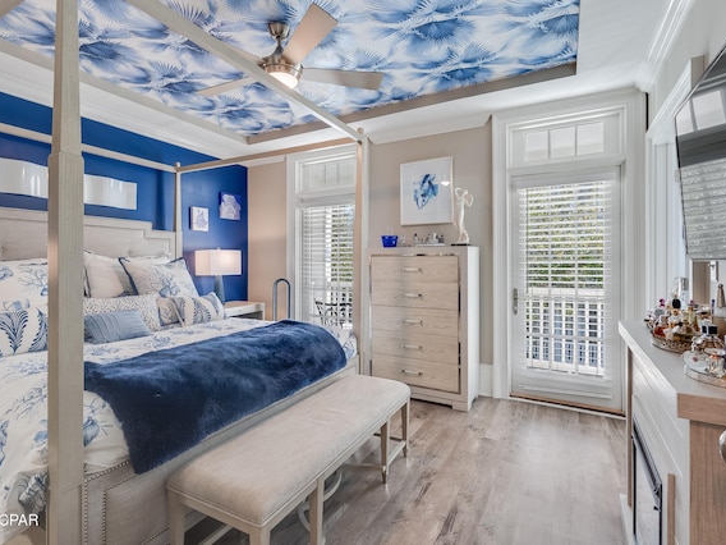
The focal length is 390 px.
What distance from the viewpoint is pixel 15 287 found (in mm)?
2191

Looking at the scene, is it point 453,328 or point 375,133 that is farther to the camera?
point 375,133

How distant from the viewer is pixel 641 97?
2888mm

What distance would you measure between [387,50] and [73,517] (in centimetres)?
283

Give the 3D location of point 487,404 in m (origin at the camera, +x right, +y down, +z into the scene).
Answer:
(1.04, 1.11, 3.30)

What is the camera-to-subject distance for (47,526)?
119cm

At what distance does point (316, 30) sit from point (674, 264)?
253 cm

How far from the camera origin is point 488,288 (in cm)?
345

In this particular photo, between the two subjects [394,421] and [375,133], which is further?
[375,133]

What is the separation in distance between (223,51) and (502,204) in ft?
8.14

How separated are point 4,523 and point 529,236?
11.4ft

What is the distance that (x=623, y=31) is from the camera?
7.29ft

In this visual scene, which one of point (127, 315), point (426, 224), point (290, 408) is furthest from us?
point (426, 224)

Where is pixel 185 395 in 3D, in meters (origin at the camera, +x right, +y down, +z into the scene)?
(-0.70, 0.48, 1.52)

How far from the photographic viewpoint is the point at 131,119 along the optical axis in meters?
3.42

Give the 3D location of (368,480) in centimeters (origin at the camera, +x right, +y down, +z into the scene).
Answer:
(3, 116, 218)

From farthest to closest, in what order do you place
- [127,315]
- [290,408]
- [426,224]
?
[426,224] → [127,315] → [290,408]

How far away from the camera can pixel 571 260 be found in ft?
10.5

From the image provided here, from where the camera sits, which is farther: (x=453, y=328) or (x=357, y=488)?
(x=453, y=328)

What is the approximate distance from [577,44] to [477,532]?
2.85 m

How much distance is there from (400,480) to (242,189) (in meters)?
3.78

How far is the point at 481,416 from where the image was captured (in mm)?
3064

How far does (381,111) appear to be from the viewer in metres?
3.53
